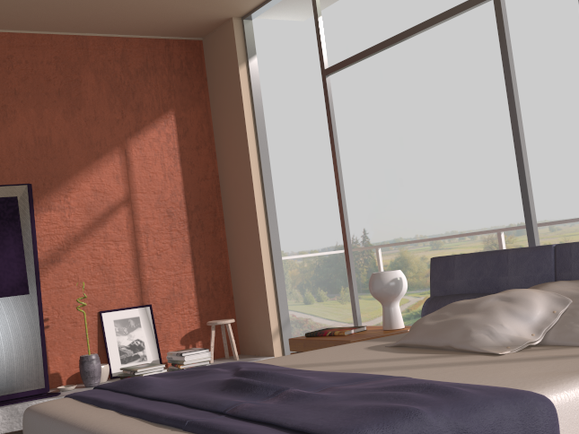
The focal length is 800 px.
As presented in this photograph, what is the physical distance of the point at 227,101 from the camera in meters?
6.94

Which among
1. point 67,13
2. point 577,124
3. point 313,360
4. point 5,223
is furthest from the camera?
point 577,124

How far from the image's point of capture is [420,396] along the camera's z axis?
7.36ft

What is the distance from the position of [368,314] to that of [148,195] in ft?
56.3

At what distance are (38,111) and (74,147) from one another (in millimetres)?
409

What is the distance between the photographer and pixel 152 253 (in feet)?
22.1

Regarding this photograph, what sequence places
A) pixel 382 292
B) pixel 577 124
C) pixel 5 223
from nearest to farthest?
1. pixel 382 292
2. pixel 5 223
3. pixel 577 124

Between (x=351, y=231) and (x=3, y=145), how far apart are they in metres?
17.8

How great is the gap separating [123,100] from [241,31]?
3.85 ft

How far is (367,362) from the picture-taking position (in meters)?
3.34

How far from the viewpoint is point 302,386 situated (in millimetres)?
2690

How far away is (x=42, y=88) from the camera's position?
6.38 meters

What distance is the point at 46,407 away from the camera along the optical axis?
3.12 meters

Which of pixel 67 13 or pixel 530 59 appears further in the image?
pixel 530 59

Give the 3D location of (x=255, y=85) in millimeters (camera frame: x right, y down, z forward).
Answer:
(-292, -1117, 6773)

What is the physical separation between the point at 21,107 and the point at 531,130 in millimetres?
19076

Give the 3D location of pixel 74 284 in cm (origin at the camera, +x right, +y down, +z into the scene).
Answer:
(-174, 55, 633)

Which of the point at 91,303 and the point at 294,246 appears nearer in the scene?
the point at 91,303

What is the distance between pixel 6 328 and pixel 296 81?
19.1 m

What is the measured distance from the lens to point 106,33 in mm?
6719

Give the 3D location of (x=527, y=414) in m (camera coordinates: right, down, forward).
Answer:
(0.65, 0.54, 2.23)

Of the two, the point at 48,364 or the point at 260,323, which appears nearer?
the point at 48,364

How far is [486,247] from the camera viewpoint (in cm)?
2302
